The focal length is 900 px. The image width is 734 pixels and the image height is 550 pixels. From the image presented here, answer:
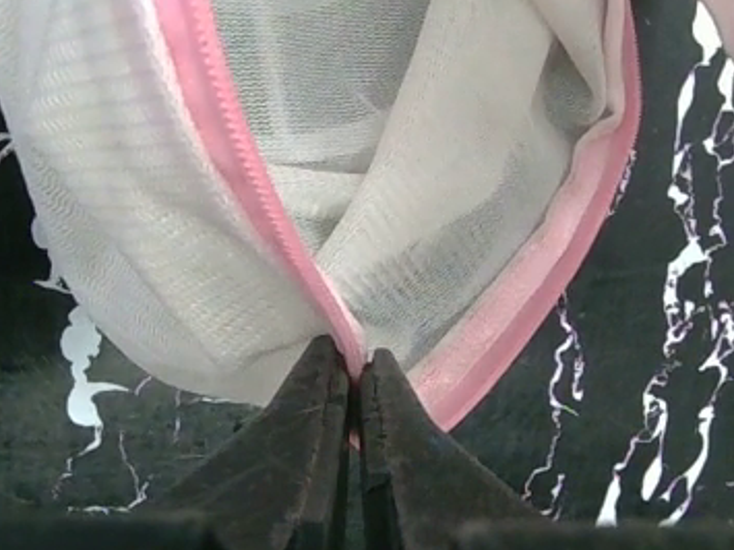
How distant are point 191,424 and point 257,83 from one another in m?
0.082

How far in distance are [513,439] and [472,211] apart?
83mm

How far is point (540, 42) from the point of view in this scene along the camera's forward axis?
0.211 metres

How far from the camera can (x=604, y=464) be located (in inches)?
10.78

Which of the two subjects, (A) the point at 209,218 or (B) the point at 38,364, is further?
(B) the point at 38,364

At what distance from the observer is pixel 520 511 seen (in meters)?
0.083

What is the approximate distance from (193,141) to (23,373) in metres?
0.095

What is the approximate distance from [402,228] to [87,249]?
0.074 m

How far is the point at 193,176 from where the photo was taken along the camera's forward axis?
0.126 m

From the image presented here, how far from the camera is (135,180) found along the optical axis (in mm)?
130

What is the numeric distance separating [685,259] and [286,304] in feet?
0.538

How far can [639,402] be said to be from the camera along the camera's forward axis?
0.272 metres

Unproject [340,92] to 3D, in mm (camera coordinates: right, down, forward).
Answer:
(-6, -41, 198)

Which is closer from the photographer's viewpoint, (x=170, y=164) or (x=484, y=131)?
(x=170, y=164)

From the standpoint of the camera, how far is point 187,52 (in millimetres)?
120

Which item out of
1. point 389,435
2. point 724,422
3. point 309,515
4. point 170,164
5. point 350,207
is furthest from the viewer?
point 724,422

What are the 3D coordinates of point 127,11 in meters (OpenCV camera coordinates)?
(-0.032, -0.035, 0.119)

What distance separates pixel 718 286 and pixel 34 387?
19.6 cm

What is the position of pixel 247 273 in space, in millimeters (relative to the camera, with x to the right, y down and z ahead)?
(-18, 0, 136)

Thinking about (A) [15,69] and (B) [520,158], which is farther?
(B) [520,158]

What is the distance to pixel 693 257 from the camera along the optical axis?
0.263 meters

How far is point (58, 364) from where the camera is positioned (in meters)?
0.196

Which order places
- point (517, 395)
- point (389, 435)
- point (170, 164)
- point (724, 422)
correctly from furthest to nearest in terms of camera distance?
point (724, 422), point (517, 395), point (170, 164), point (389, 435)
